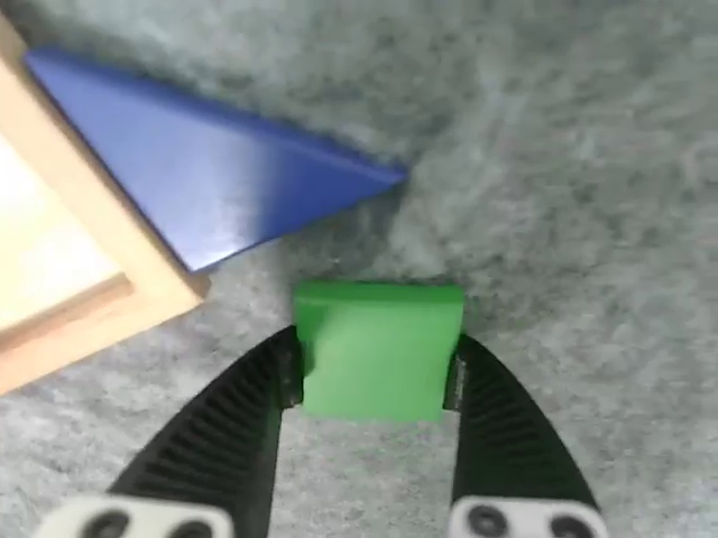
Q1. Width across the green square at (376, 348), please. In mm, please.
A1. 40 mm.

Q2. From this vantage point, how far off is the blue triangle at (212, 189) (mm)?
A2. 101 mm.

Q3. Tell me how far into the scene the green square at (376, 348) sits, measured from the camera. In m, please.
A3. 0.118 m.

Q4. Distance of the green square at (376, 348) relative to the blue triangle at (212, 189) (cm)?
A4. 5.1 cm.

